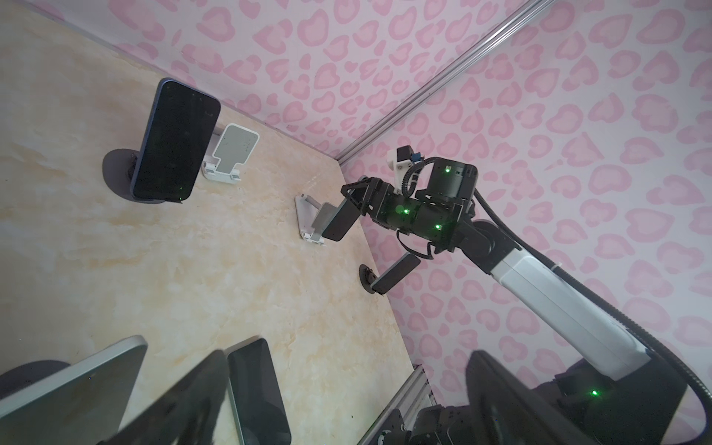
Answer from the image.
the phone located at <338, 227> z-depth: 51.5 cm
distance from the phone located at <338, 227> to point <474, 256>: 25.7 cm
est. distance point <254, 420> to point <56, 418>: 25.0 cm
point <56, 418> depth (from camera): 14.1 cm
